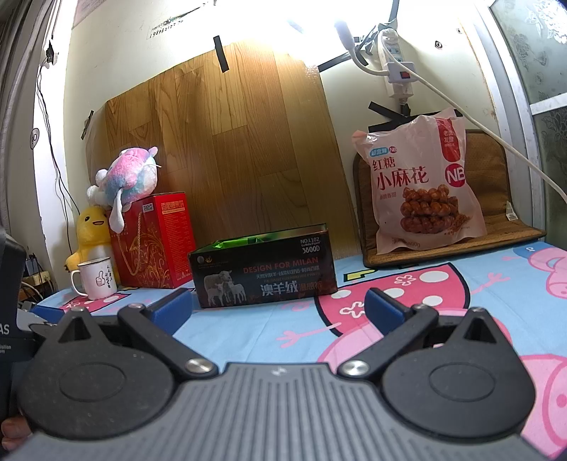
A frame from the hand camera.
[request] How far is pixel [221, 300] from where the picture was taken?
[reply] Estimated at 36.5 cm.
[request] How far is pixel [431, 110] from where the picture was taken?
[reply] Estimated at 46.1 cm.
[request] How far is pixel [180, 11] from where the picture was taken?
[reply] Estimated at 54.9 cm.
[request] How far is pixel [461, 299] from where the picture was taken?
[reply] Estimated at 22.4 cm.
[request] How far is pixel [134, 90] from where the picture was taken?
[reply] Estimated at 60.6 cm.
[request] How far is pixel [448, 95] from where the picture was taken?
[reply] Estimated at 44.5 cm.
